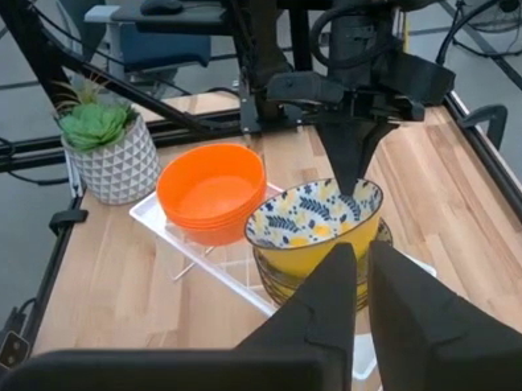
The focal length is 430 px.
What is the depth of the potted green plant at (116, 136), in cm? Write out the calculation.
Actual size ≈ 12.8 cm
Edges: (71, 159), (145, 123)
Apparent size = sqrt((145 - 71)^2 + (159 - 123)^2) = 82 px
Depth = focal length * actual size / apparent size = 430 * 12.8 / 82 = 67.1 cm
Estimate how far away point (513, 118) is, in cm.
228.2
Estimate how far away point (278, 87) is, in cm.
33.8
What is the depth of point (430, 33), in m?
3.006
